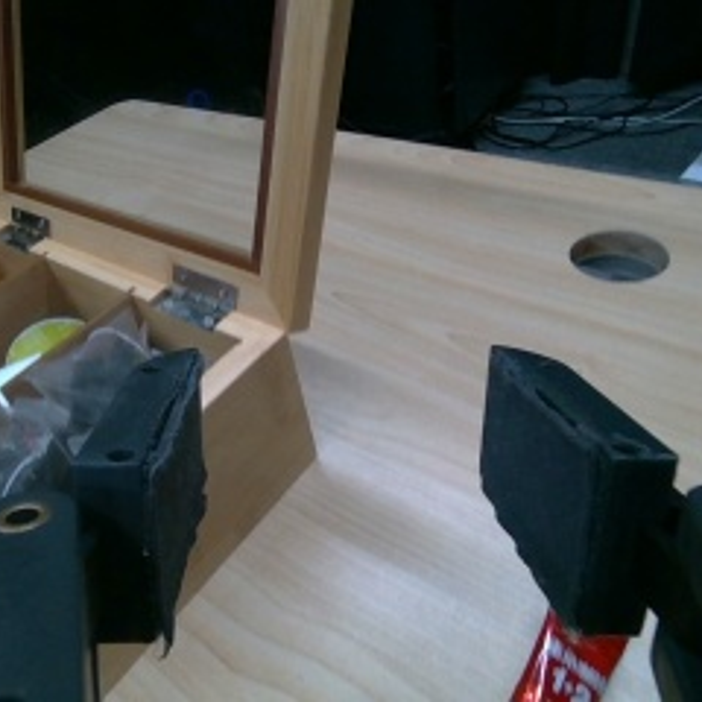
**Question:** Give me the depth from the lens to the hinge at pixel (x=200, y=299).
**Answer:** 26.3 cm

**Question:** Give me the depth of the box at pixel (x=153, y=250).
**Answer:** 27.7 cm

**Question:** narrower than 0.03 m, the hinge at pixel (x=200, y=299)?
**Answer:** yes

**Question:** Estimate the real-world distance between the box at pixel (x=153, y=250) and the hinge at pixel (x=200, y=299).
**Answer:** 3.5 cm

